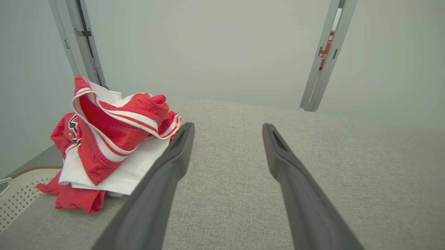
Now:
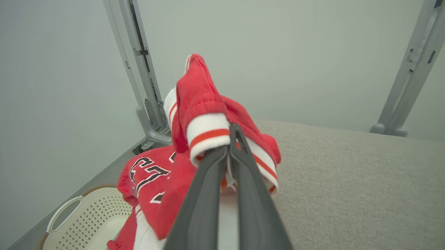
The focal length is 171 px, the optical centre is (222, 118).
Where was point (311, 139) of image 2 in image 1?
[234, 109]
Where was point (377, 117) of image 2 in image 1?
[298, 103]
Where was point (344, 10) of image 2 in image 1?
[270, 12]
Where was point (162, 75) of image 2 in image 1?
[108, 59]
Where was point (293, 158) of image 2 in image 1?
[216, 120]
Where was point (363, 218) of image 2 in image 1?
[255, 153]
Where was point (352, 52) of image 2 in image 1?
[277, 47]
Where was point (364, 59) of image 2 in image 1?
[286, 54]
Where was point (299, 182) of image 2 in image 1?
[215, 135]
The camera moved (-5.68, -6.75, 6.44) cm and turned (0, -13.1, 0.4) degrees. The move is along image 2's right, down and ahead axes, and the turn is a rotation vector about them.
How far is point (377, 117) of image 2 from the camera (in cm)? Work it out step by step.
Same point in image 1: (298, 103)
Lens distortion: too large to triangulate
Estimated depth ≈ 59.7 cm
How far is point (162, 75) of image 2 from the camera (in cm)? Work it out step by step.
Same point in image 1: (108, 59)
Lens distortion: small
Without the rotation = (108, 59) rotated by (0, 13.1, -0.4) degrees = (157, 66)
Parallax in y = 66 − 75 = -9 px, too small to triangulate
Estimated depth ≈ 84.0 cm
